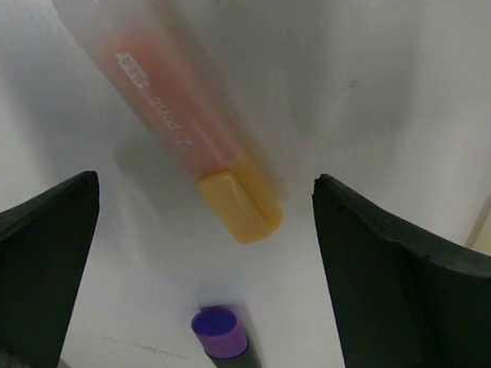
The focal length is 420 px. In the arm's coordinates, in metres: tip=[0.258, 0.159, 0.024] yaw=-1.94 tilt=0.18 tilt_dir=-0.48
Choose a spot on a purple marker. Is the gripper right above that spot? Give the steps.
Purple marker: at (219, 329)
Where the gripper would land: (204, 181)
Error right in the picture ~ 0.004 m
Error up in the picture ~ -0.119 m
Picture right, in the arm's axes = (cos(yaw), sin(yaw)) = (cos(-1.94), sin(-1.94)) = (-0.361, -0.933)
Picture up, in the arm's axes = (-sin(yaw), cos(yaw)) = (0.933, -0.361)
Move = error right * picture right + error up * picture up = 0.004 * (-0.361, -0.933) + (-0.119) * (0.933, -0.361) = (-0.112, 0.039) m
Target = tip + move = (0.258, 0.159) + (-0.112, 0.039) = (0.146, 0.198) m
Length of the move = sqrt((-0.112)**2 + 0.039**2) = 0.119 m
Lined up (within 0.02 m)? 0.119 >= 0.02, so no
